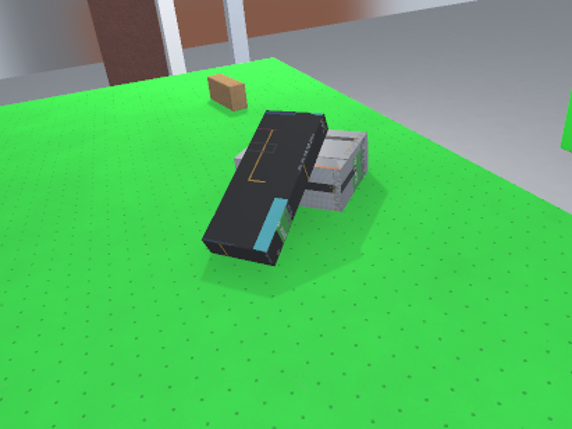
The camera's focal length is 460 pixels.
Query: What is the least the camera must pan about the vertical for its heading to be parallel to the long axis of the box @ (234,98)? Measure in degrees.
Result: 27
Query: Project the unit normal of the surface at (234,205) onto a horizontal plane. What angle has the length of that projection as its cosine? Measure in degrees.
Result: 65
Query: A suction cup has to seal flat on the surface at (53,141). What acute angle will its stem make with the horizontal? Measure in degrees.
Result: 90
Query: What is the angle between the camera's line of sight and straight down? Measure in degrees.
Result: 59
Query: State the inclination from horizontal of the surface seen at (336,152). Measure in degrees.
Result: 0
